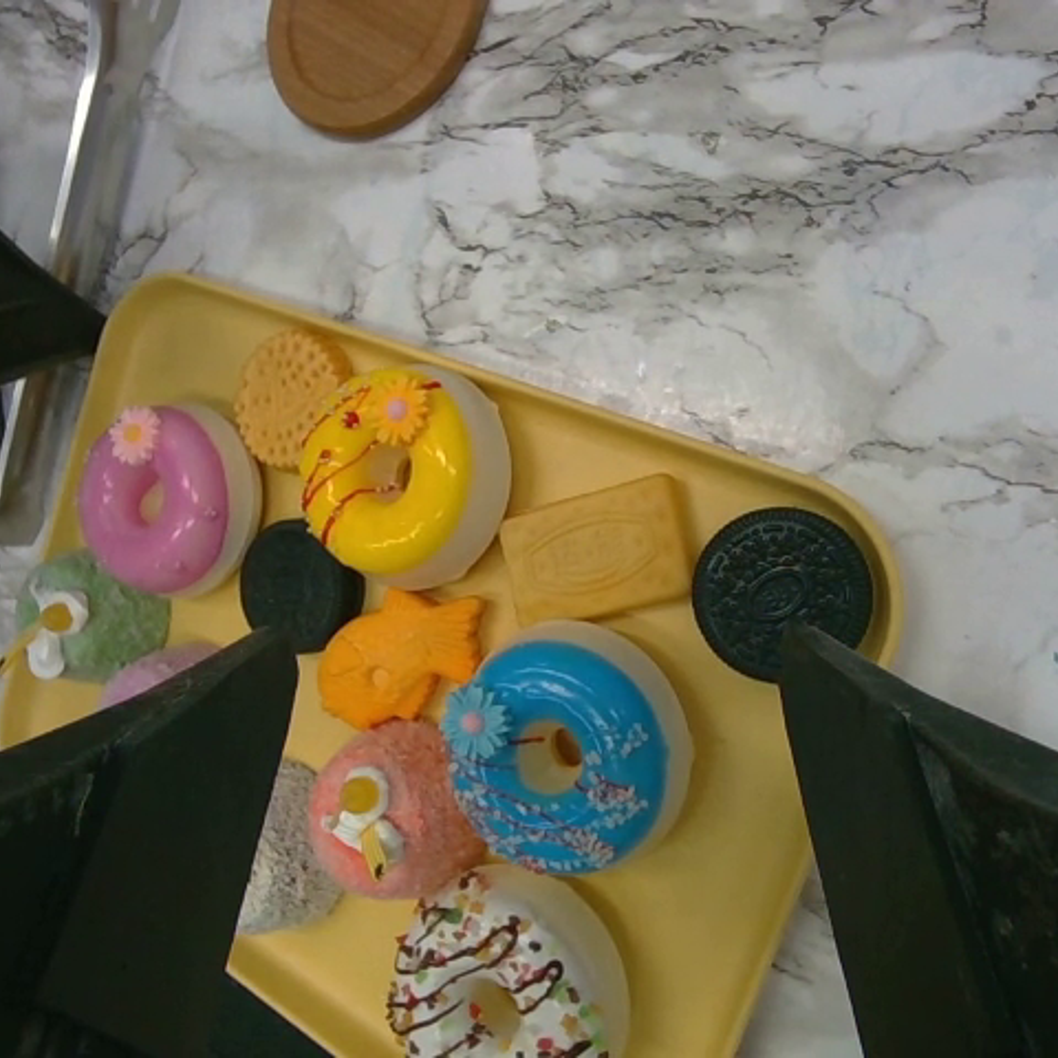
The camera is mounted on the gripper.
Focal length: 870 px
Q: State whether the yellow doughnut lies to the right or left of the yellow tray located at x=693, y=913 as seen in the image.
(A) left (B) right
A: A
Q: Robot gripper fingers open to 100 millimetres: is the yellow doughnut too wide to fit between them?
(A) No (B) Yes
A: A
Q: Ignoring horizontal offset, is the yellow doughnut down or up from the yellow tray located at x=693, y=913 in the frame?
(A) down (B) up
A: B
